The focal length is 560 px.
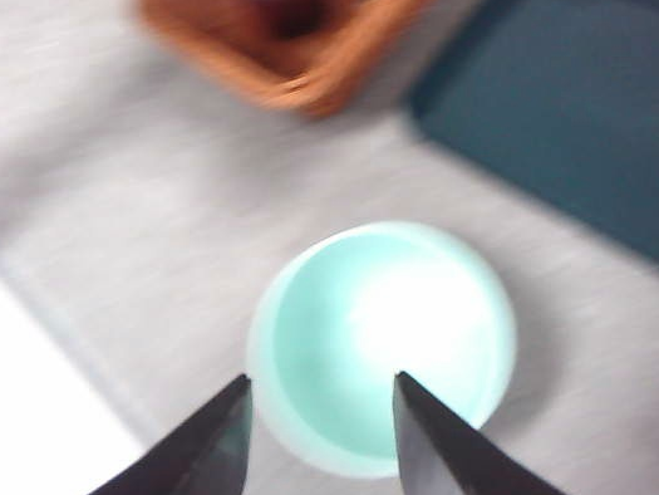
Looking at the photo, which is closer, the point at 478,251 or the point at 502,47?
the point at 478,251

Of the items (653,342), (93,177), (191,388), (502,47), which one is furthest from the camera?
(93,177)

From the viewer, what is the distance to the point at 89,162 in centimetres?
44.8

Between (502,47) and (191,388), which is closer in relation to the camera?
(191,388)

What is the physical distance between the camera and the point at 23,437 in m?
0.367

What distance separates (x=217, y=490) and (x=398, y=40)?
1.203ft

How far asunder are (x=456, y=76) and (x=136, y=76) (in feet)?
0.866

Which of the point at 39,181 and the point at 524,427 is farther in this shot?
the point at 39,181

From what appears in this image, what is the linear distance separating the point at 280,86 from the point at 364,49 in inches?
2.16

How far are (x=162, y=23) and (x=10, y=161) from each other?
0.191m

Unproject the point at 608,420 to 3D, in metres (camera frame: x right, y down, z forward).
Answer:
(0.133, 0.083, 0.274)

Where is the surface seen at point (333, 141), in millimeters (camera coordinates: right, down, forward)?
(3, -72, 387)

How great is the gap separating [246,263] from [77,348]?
13.2 centimetres

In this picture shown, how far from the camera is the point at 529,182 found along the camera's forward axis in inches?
12.93

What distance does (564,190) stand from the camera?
1.052 feet

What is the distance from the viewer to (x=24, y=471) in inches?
14.06

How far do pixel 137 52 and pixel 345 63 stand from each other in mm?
236

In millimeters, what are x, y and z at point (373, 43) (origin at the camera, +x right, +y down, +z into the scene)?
(28, -132, 369)

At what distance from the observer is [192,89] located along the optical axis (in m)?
0.445

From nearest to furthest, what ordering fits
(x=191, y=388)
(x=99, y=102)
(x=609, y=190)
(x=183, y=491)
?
(x=183, y=491) → (x=609, y=190) → (x=191, y=388) → (x=99, y=102)

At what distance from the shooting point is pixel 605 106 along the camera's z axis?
13.15 inches

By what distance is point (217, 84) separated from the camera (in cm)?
43.9

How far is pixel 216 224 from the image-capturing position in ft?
1.274
